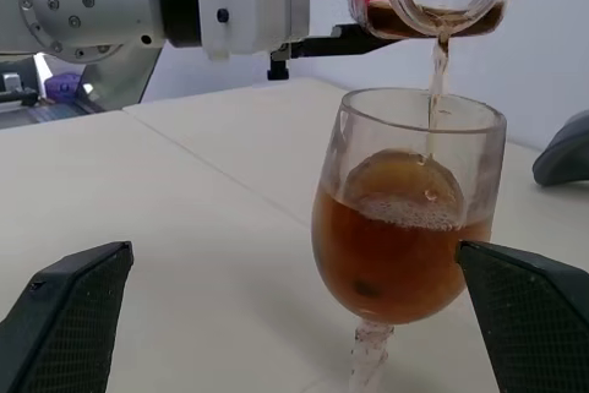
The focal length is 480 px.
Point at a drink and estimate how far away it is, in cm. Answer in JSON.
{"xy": [387, 235], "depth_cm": 17.3}
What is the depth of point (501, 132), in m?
0.171
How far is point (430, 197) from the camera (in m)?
0.169
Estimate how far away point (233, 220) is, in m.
0.440
